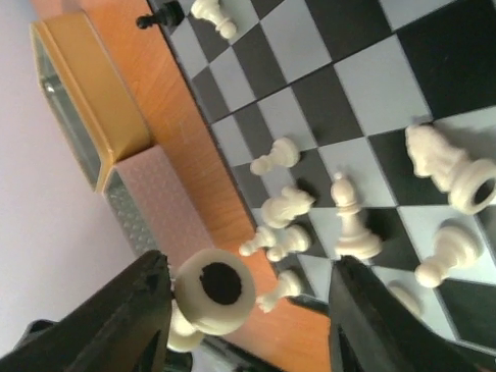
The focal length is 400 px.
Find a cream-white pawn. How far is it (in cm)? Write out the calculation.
Location: (458, 249)
Endpoints: (415, 271), (472, 236)
Size in pixels = √((472 − 415)² + (271 − 236)²) = 67 px
Physical size ≈ 2.4 cm
Distance from the camera = focal length × physical size / size in pixels = 400 × 2.4 / 67 = 14.3 cm
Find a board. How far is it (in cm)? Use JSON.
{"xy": [395, 9], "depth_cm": 12.8}
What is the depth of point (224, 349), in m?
0.545
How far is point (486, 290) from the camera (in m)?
0.144
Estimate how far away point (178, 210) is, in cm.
40.8
